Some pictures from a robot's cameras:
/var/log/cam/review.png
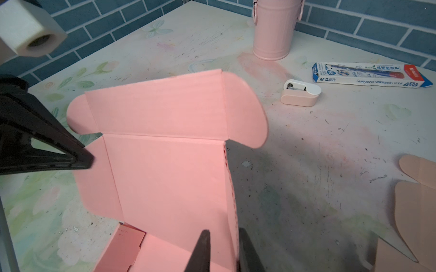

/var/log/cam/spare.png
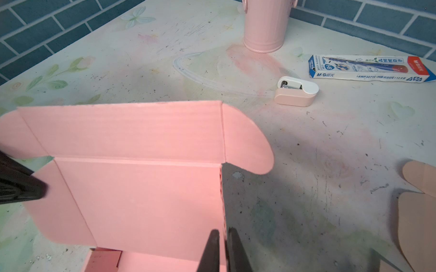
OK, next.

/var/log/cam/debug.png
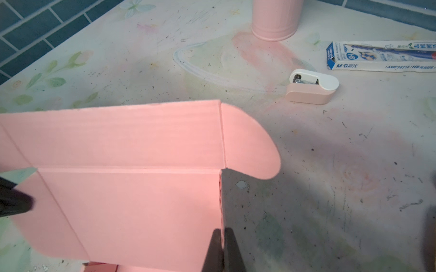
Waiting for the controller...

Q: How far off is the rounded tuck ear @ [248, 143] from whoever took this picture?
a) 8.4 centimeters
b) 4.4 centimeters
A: a
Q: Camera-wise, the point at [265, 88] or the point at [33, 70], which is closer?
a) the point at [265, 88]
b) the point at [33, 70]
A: a
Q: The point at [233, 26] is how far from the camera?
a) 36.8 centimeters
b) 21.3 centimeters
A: a
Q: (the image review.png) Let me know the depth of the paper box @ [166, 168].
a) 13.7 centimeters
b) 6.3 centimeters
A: a
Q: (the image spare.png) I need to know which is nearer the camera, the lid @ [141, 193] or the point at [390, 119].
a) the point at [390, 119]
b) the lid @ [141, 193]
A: b
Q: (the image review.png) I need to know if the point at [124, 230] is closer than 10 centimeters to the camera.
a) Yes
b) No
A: b
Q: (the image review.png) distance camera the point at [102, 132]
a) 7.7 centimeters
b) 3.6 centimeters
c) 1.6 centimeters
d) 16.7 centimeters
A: d
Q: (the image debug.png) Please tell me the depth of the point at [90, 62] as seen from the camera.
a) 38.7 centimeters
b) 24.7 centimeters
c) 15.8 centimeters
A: a
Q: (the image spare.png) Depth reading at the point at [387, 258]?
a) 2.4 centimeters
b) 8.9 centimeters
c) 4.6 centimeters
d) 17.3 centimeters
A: d
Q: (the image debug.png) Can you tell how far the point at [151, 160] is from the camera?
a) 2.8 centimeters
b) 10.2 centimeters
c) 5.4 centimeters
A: b
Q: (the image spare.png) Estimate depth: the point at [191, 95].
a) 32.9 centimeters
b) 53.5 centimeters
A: a
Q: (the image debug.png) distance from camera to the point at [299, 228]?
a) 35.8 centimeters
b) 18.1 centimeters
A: b
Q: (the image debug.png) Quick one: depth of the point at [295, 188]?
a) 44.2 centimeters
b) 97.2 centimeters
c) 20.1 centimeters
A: c
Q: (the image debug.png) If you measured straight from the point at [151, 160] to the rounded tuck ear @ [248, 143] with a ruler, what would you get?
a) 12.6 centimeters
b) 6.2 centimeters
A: b
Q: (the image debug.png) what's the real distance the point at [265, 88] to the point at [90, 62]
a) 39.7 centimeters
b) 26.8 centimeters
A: a
